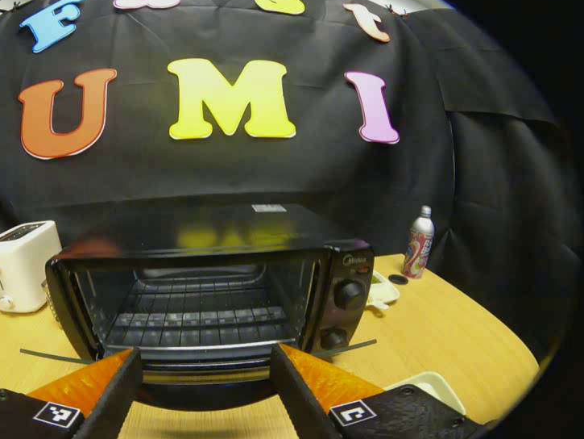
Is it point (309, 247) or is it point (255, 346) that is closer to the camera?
point (309, 247)

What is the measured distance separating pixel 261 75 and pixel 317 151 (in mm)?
276

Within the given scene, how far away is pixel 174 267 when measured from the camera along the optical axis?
184 mm

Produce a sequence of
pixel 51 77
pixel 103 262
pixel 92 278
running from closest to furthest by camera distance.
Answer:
1. pixel 103 262
2. pixel 92 278
3. pixel 51 77

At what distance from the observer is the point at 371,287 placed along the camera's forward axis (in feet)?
1.541

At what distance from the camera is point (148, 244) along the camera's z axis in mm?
202

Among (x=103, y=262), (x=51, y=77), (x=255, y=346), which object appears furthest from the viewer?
(x=51, y=77)

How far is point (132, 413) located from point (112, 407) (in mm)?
187

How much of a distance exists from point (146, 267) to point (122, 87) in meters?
0.587

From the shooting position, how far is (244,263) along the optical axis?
0.665 feet

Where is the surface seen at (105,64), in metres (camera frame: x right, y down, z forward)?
(-0.424, -0.497, 0.428)

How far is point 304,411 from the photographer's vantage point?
0.261 feet

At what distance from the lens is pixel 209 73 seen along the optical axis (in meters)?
0.541

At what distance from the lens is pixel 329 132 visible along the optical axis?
68.2 cm

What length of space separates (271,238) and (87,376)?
193 millimetres

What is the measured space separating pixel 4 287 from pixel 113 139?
449 millimetres

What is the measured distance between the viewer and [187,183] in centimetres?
56.2

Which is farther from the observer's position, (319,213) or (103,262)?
(319,213)

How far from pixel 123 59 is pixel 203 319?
723mm

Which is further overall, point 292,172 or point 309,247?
point 292,172

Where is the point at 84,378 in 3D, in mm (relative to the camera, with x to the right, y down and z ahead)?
(-88, 83, 66)

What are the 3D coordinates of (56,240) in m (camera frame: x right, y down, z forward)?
(-0.485, 0.039, 0.371)

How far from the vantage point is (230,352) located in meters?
0.247
